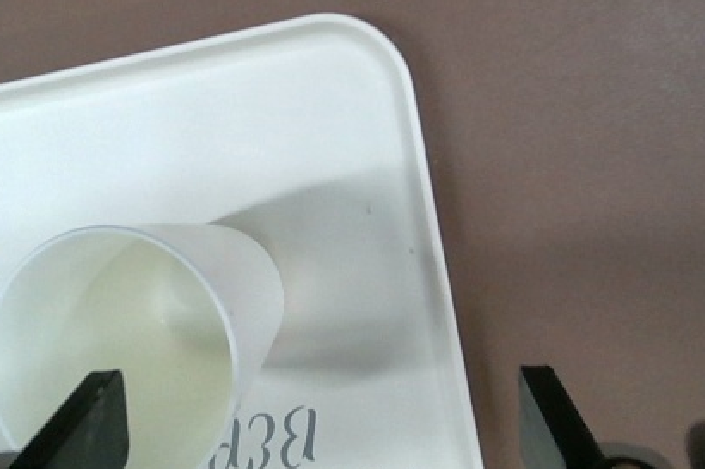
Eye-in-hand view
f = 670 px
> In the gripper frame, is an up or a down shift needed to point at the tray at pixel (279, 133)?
up
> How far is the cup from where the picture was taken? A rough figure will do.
around 266 mm
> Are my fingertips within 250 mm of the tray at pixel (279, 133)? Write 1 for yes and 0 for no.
1
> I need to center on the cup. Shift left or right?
left
